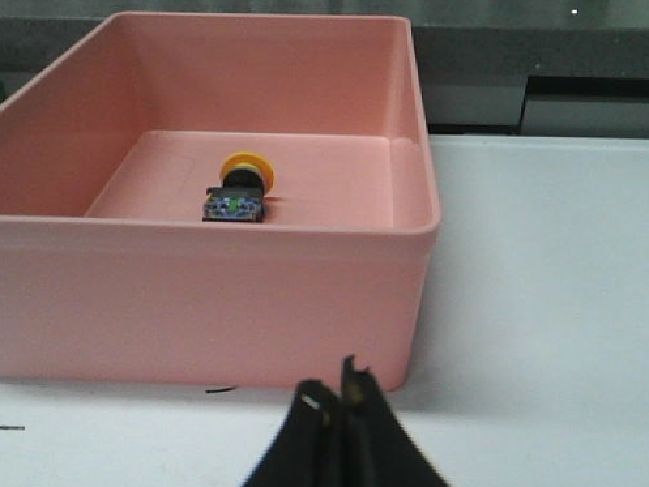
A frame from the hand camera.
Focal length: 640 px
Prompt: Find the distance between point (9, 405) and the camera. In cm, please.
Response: Looks like 32 centimeters.

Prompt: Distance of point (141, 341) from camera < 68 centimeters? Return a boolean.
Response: True

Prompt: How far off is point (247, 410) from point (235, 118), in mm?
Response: Close to 318 millimeters.

